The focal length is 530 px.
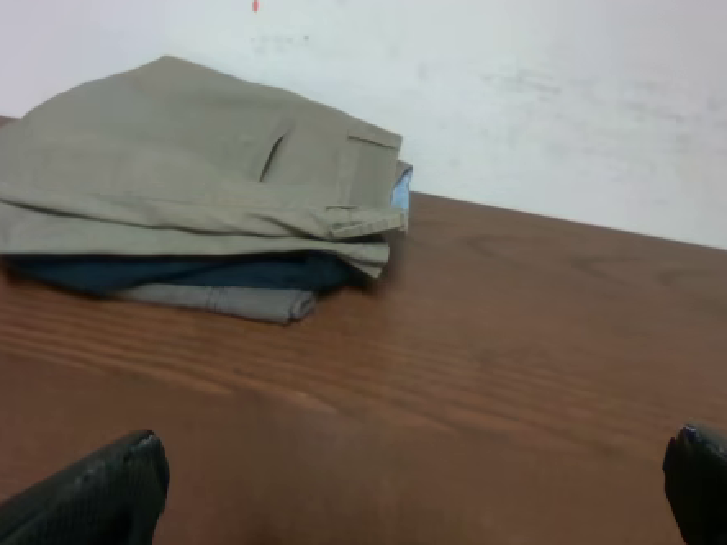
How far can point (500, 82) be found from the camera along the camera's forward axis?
0.517 metres

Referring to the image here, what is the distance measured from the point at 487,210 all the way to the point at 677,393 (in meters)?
0.289

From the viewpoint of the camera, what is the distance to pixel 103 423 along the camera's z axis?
0.302m

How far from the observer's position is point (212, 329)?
1.235 ft

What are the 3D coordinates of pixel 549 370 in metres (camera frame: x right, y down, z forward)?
(0.136, 0.072, 0.377)

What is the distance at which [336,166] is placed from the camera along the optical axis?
0.459 metres

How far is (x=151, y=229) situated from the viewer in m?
0.361

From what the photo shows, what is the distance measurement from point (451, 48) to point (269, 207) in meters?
0.265

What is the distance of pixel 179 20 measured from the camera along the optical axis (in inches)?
20.94

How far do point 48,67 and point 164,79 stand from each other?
0.199 meters

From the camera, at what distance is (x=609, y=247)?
1.814 ft

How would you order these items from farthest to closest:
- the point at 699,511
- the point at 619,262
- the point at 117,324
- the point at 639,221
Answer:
the point at 639,221
the point at 619,262
the point at 117,324
the point at 699,511

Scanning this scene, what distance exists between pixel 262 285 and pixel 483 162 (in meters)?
0.298

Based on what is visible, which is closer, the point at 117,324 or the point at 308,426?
the point at 308,426

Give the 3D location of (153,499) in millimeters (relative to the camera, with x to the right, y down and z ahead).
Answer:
(-36, 39, 96)

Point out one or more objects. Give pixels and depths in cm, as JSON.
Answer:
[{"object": "white wall", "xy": [629, 85], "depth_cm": 50.0}, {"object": "navy garment", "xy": [171, 274], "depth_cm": 37.2}]

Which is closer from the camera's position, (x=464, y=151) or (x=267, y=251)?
(x=267, y=251)

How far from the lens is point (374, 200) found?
0.432 meters
